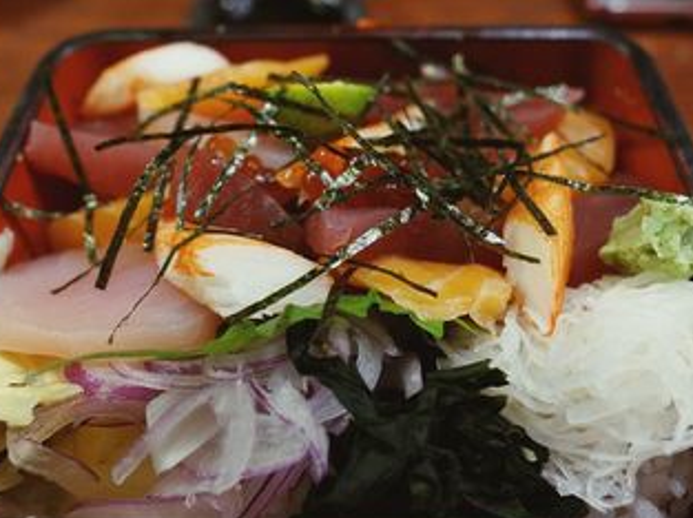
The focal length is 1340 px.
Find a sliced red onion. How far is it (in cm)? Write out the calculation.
Location: (226, 441)
Opposite edges: (211, 492), (244, 381)
Apparent size = √((244 - 211)² + (492 - 381)²) = 116 px
True size ≈ 1.8 cm
Depth = focal length × true size / apparent size = 1340 × 1.8 / 116 = 20.8 cm
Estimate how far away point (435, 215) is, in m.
0.23
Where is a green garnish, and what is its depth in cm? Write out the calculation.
Location: (311, 313)
Opposite edges: (202, 348), (441, 322)
Apparent size = √((441 - 202)² + (348 - 322)²) = 240 px
True size ≈ 3.8 cm
Depth = focal length × true size / apparent size = 1340 × 3.8 / 240 = 21.2 cm
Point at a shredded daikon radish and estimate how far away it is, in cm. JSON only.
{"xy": [636, 377], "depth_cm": 21.4}
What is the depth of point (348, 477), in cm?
20.3
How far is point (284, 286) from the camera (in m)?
0.22
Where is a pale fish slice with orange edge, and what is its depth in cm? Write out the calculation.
Location: (220, 78)
Opposite edges: (138, 107), (326, 60)
Apparent size = √((326 - 138)² + (107 - 60)²) = 194 px
True size ≈ 4.0 cm
Depth = focal length × true size / apparent size = 1340 × 4.0 / 194 = 27.6 cm
